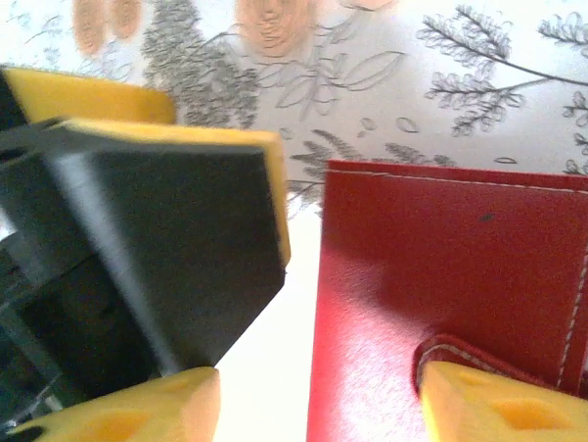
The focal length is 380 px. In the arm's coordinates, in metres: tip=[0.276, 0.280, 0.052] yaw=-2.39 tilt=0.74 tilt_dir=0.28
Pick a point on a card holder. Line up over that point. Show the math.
Card holder: at (460, 265)
Where the gripper would land: (362, 353)
Offset right in the picture ≈ 0.027 m
Offset up in the picture ≈ 0.028 m
Picture right, in the arm's axes = (cos(yaw), sin(yaw)) = (cos(-2.39), sin(-2.39)) = (-0.731, -0.683)
Picture up, in the arm's axes = (-sin(yaw), cos(yaw)) = (0.683, -0.731)
Move = offset right · picture right + offset up · picture up = 0.027 · (-0.731, -0.683) + 0.028 · (0.683, -0.731) = (-0.001, -0.039) m
Goal = tip + move = (0.276, 0.280) + (-0.001, -0.039) = (0.275, 0.241) m
Length of the move = √((-0.001)² + (-0.039)²) = 0.039 m
Already lined up (within 0.02 m)? 0.039 ≥ 0.02, so no
